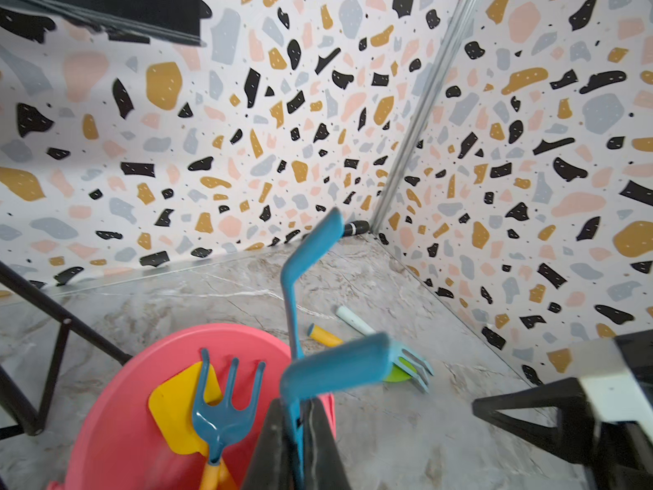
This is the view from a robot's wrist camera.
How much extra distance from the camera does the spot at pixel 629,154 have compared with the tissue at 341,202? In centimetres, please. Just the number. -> Tissue not visible
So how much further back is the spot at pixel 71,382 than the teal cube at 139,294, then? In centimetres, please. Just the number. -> Teal cube not visible
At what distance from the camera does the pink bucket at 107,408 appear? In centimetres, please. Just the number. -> 21.2
